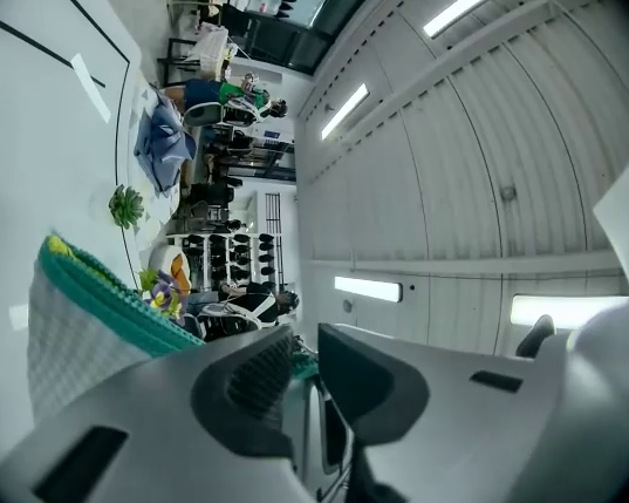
A straight line from the surface at column 307, row 80 to the surface at column 204, row 174 would be 3.35 meters long.
A straight line from the surface at column 435, row 281 to the surface at column 262, row 204 would be 4.81 meters long.
A straight line from the surface at column 383, row 161 to the surface at column 327, row 133 would be 1.09 meters long.
The surface at column 262, row 204 lies at roughly 5.13 meters from the camera.
The depth gap between the surface at column 435, row 281 and the farther surface at column 340, row 306 is 1.50 meters.
The surface at column 383, row 161 is at a depth of 2.06 meters.
Comparing the surface at column 204, row 174 and the surface at column 307, row 80, the more distant object is the surface at column 204, row 174.
